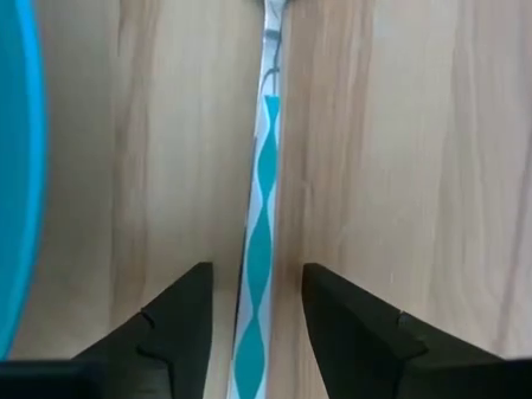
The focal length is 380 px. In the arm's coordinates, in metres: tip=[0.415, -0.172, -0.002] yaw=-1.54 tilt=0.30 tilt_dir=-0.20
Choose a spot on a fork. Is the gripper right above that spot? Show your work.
Fork: at (260, 237)
Going straight down, the gripper lands at: (260, 283)
Error right in the image ≈ -0.001 m
Error up in the image ≈ 0.014 m
Image right, in the arm's axes = (cos(yaw), sin(yaw)) = (cos(-1.54), sin(-1.54)) = (0.031, -1.000)
Image up, in the arm's axes = (-sin(yaw), cos(yaw)) = (1.000, 0.031)
Move = error right × image right + error up × image up = -0.001 × (0.031, -1.000) + 0.014 × (1.000, 0.031) = (0.014, 0.001) m
Target = tip + move = (0.415, -0.172) + (0.014, 0.001) = (0.429, -0.171) m
Length of the move = √(0.014² + 0.001²) = 0.014 m
Lined up (within 0.02 m)? 0.014 < 0.02, so yes
